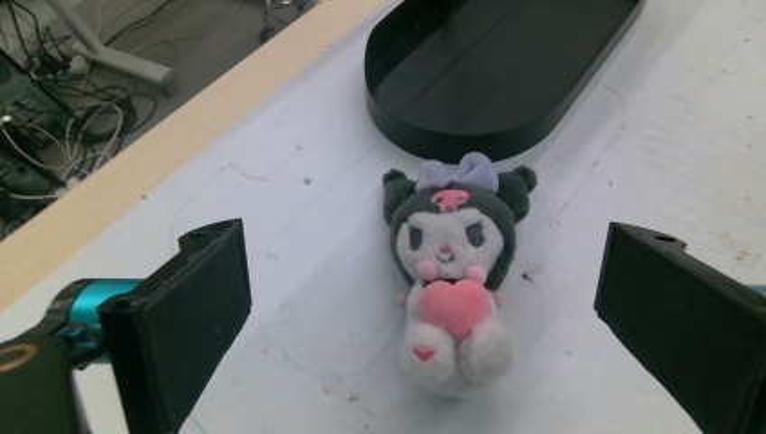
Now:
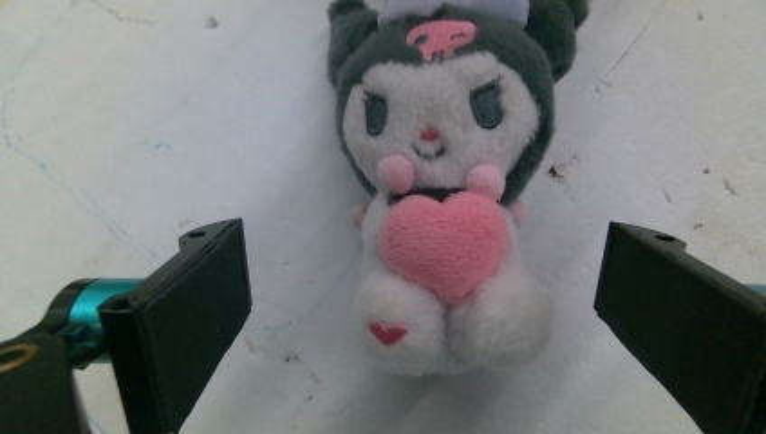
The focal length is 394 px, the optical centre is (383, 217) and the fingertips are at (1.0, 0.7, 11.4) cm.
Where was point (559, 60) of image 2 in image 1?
[518, 210]
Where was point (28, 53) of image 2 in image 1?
[190, 197]
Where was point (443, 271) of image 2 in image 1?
[453, 318]
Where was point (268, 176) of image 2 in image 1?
[340, 276]
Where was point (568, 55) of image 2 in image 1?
[524, 207]
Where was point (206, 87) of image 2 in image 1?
[302, 220]
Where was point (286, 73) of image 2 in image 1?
[353, 213]
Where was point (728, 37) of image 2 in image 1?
[628, 195]
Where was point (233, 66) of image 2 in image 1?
[319, 207]
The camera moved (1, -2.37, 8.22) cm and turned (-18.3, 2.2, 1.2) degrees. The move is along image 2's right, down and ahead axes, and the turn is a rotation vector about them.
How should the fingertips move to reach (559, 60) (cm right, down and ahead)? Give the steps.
Same point in image 1: (518, 210)
Lens distortion: small
Corrected for the turn = (518, 210) rotated by (18.3, -2.2, -1.2) degrees = (507, 77)
Shift in x = 507 - 559 = -52 px
Pixels from centre = 507 - 383 = 124 px
Depth = (focal length * move right - pixels from centre * move ahead) / shift = (394 * 1 - 124 * 8.22) / (-52) = (394 - 1019.28) / (-52) = -625.28 / (-52) = 12.0 cm
Right of the camera = (x - centre x) * depth / focal length = (559 - 383) * 12.0 / 394 = 5.4 cm
Down from the camera = (y - centre y) * depth / focal length = (60 - 217) * 12.0 / 394 = -4.8 cm
From the fingertips = (right, down, depth) - fingertips = (5.4, -4.8, 12.0) - (1.0, 0.7, 11.4) = (4.4, -5.5, 0.6) cm
Between the fingers? no
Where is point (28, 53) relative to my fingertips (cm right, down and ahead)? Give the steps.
Same point in image 1: (190, 197)
Lens distortion: small
Corrected for the turn = (190, 197) rotated by (18.3, -2.2, -1.2) degrees = (154, 67)
Shift in x = 154 - 28 = 126 px
Pixels from centre = 154 - 383 = -229 px
Depth = (focal length * move right - pixels from centre * move ahead) / shift = (394 * 1 - (-229) * 8.22) / 126 = (394 - (-1882.38)) / 126 = 2276.38 / 126 = 18.1 cm
Right of the camera: about -16.5 cm
Down from the camera: about -7.6 cm
From the fingertips = (right, down, depth) - fingertips = (-16.5, -7.6, 18.1) - (1.0, 0.7, 11.4) = (-17.5, -8.3, 6.7) cm
Between the fingers? no
